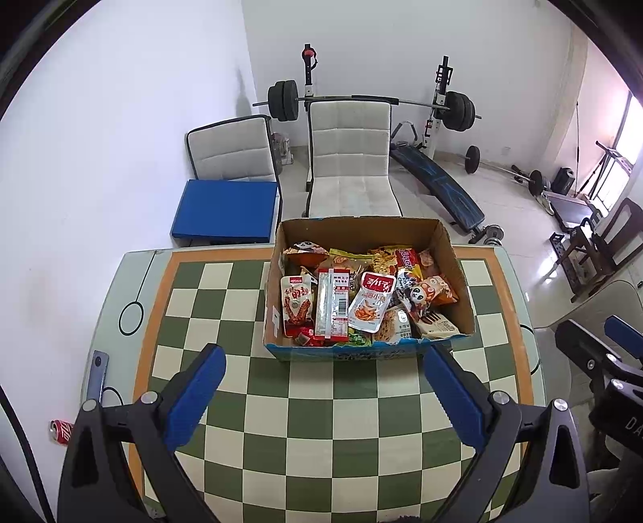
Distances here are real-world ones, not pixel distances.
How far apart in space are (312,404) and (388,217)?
1.183ft

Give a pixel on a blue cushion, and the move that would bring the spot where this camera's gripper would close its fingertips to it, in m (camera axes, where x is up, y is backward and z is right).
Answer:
(225,213), offset (0.275, -0.772, -0.388)

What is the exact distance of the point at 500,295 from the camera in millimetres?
460

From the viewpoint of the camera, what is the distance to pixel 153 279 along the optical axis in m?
0.530

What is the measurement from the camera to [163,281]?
0.525m

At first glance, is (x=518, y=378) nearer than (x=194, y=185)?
Yes

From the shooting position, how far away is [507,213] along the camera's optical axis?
5.242ft

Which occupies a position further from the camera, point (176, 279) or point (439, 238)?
point (176, 279)

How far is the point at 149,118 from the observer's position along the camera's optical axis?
57.6 centimetres

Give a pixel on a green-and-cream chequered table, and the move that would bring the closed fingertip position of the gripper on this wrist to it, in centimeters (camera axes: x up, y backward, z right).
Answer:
[321, 433], offset (-22.6, -21.3, -0.4)

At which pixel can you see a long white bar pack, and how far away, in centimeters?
[331, 307], 41.3 centimeters

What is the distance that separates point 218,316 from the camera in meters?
0.470

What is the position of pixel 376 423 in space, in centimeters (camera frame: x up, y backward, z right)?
(-24.8, -34.9, 8.7)

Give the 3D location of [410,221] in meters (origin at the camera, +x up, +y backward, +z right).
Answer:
(0.100, -0.449, 0.167)

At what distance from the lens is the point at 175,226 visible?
2.779 feet

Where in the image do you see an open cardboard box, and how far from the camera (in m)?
(450,258), 0.410 m

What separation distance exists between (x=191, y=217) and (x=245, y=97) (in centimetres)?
117.4

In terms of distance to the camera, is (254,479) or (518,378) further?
(518,378)

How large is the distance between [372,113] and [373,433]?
113.1 cm

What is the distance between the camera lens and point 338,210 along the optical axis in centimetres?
102.3

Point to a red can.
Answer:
(60, 429)

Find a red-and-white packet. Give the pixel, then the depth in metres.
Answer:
[372, 301], 0.428 metres

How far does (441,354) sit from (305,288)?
0.345 meters
